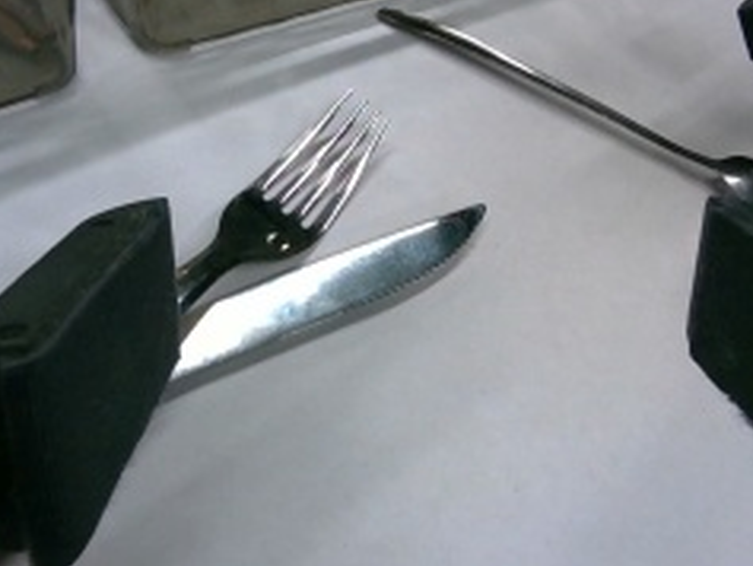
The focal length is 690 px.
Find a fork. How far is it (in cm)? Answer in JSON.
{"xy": [287, 195], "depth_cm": 19.0}
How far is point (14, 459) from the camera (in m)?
0.062
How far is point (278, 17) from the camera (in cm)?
22.6
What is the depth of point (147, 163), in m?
0.183
